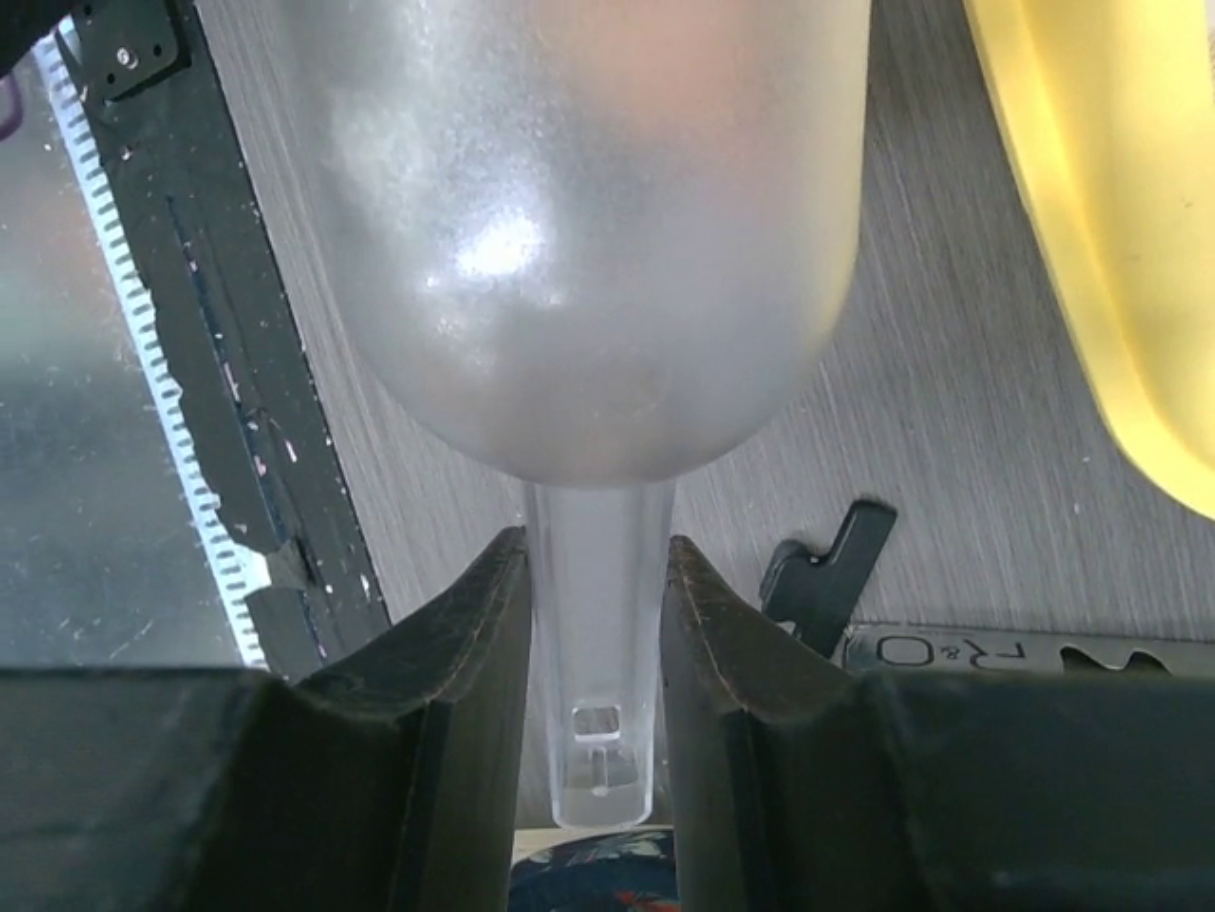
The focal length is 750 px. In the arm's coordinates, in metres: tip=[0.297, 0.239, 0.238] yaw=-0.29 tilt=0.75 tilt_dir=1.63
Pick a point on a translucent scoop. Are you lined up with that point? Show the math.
Translucent scoop: at (589, 200)
Spot straight below the gripper: (744, 414)
Error right in the picture ≈ 0.023 m, ignoring height (the point only appears left of the landing spot because of the viewpoint)
Error up in the picture ≈ 0.055 m
Picture right, in the arm's axes = (cos(yaw), sin(yaw)) = (cos(-0.29), sin(-0.29)) = (0.958, -0.286)
Picture up, in the arm's axes = (-sin(yaw), cos(yaw)) = (0.286, 0.958)
Move = error right × picture right + error up × picture up = 0.023 × (0.958, -0.286) + 0.055 × (0.286, 0.958) = (0.038, 0.046) m
New position = tip + move = (0.297, 0.239) + (0.038, 0.046) = (0.335, 0.285) m
Distance to move = √(0.038² + 0.046²) = 0.060 m
Lined up (within 0.02 m)? 0.060 ≥ 0.02, so no
